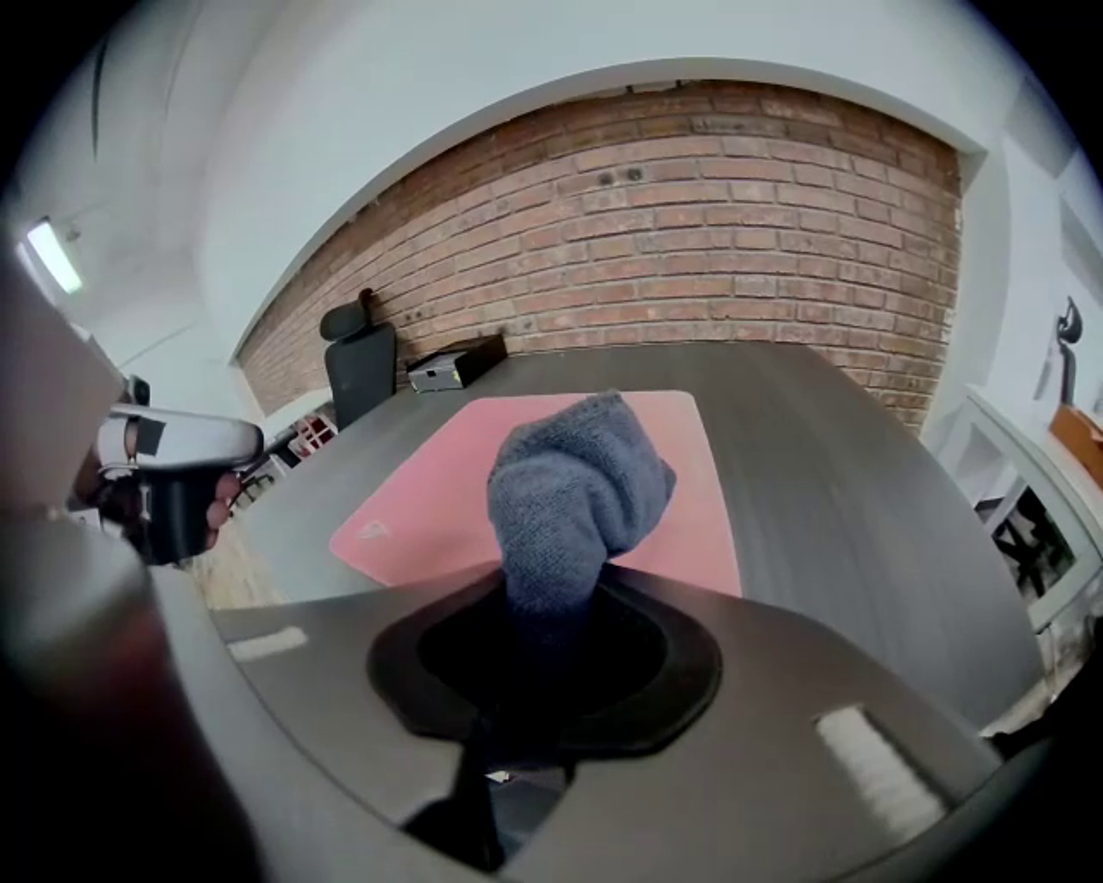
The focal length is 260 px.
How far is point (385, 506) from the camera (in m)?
0.316
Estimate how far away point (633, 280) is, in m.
0.610
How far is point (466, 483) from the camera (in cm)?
32.8
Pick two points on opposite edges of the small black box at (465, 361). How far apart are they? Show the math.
Actual size ≈ 30.0 cm
Edge pixels: (414, 387), (502, 343)
Apparent size = √((502 - 414)² + (387 - 343)²) = 98 px
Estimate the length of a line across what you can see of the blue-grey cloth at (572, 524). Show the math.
Actual size ≈ 5.7 cm
Edge pixels: (492, 471), (616, 554)
Apparent size = √((616 - 492)² + (554 - 471)²) = 149 px
